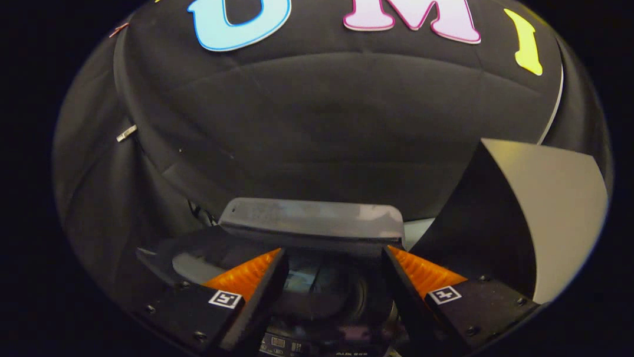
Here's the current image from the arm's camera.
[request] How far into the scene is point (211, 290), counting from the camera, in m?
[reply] approximately 0.072 m
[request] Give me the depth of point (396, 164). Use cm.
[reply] approximately 57.2 cm
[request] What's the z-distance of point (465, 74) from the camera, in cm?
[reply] approximately 31.0 cm
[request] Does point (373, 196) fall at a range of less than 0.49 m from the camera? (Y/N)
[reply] N
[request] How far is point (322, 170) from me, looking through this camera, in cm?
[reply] approximately 63.1 cm
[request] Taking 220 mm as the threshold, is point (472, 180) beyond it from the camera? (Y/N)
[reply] N
